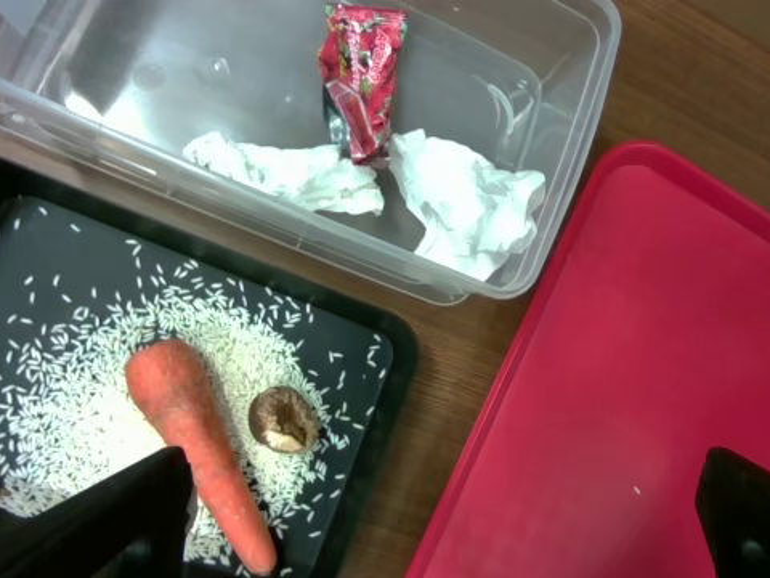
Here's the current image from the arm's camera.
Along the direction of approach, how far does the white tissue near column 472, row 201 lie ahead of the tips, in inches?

9.1

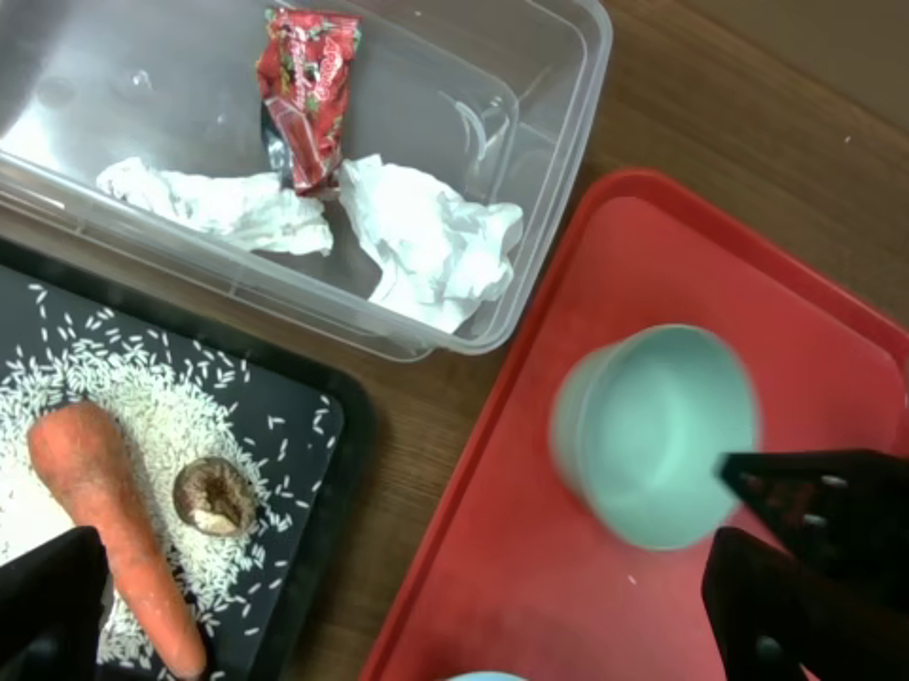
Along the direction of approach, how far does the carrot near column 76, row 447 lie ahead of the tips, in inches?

6.2

